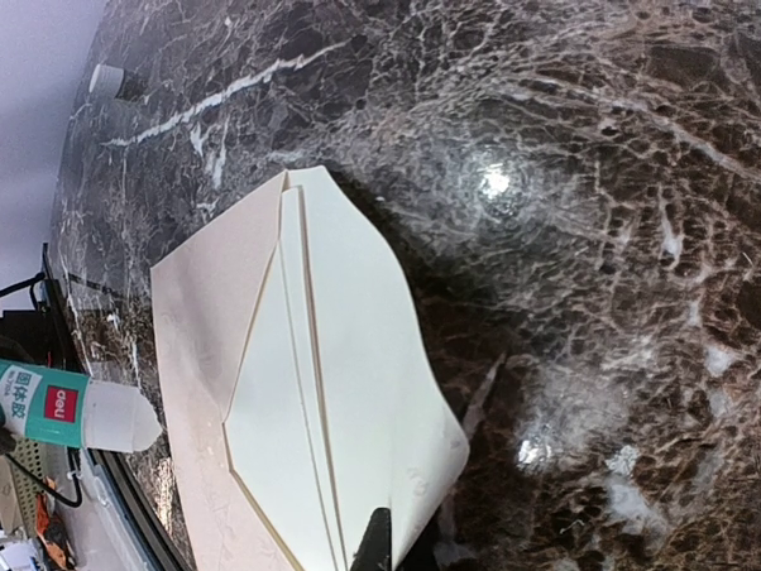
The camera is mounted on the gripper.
- Coming at the small white cap at <108, 78> from the side opposite the gripper: is that from the left or right in the image?
- left
- To carry the envelope at <310, 420> over to the small white cap at <108, 78>, should the arm head toward the right side of the frame?
- no
- Would the small white cap at <108, 78> need a longer hook than the envelope at <310, 420> to pull it in to the camera?
- yes
